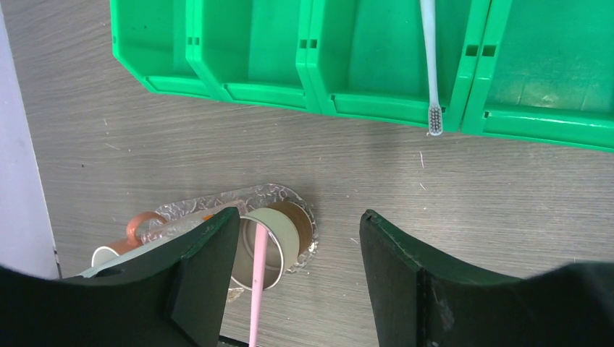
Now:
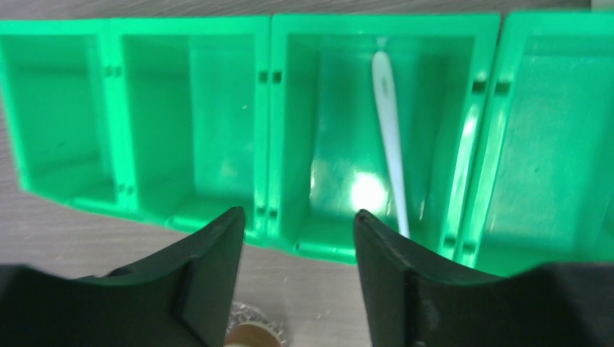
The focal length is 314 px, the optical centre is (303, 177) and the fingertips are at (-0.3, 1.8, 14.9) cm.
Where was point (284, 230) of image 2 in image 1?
[322, 74]
